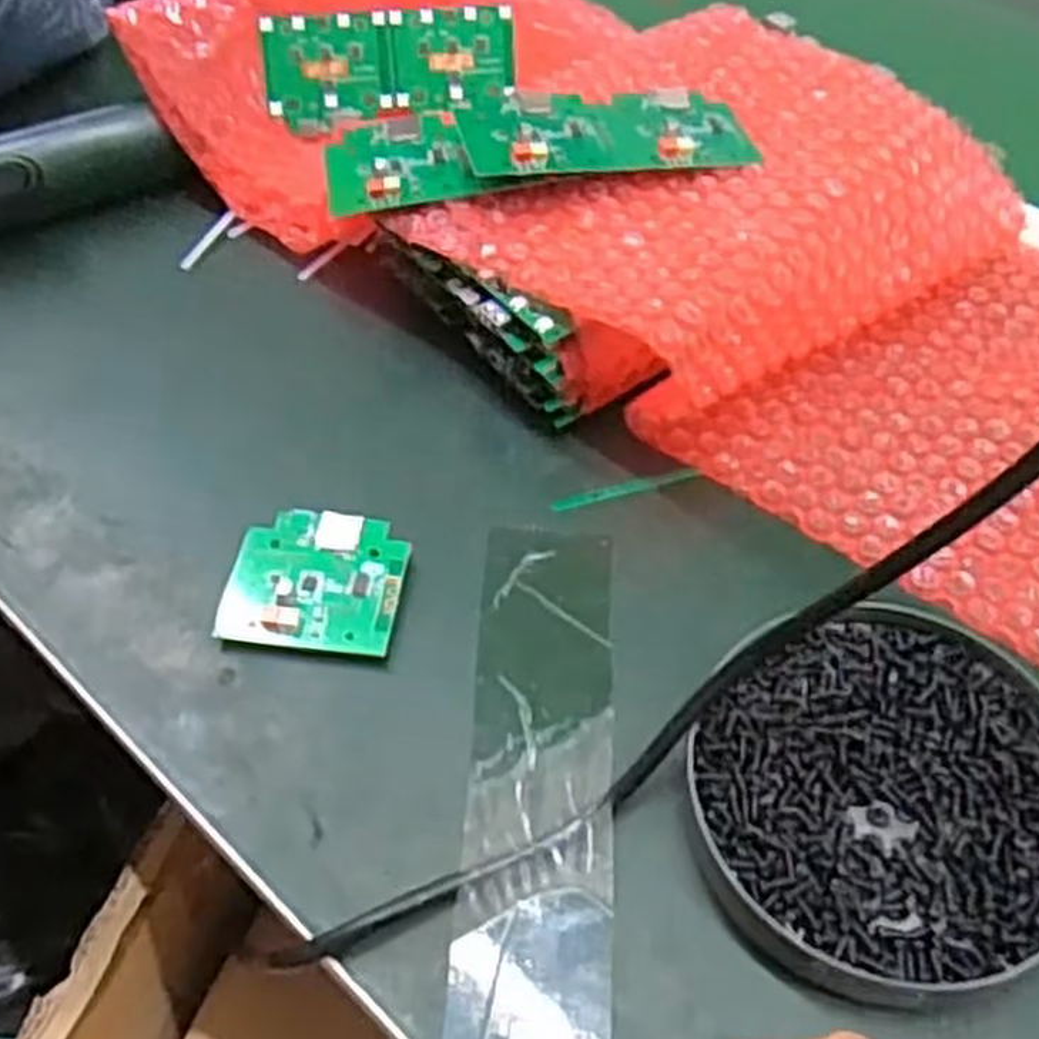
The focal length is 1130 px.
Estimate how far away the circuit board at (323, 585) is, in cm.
39.4
